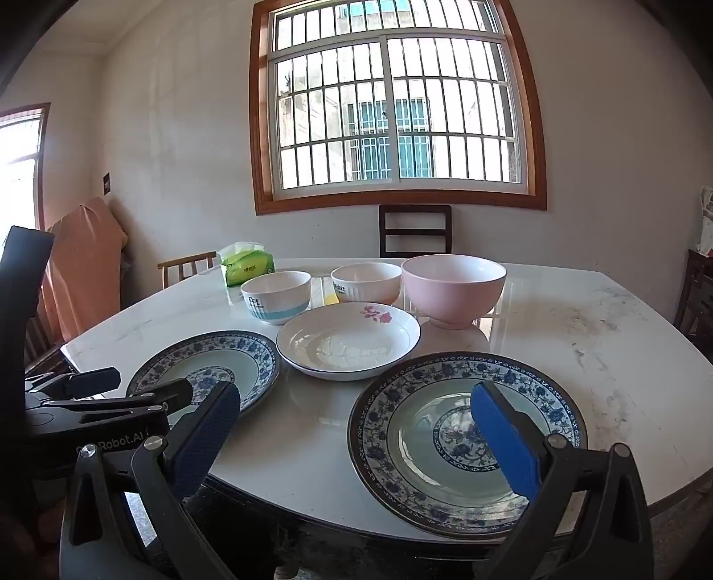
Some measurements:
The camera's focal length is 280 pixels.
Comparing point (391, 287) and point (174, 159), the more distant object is point (174, 159).
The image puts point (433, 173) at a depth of four feet.
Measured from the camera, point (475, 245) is four feet away.
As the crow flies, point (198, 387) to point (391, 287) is one foot.
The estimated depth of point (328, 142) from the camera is four feet.
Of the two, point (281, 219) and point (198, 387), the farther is point (281, 219).
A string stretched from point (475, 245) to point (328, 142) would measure three feet.
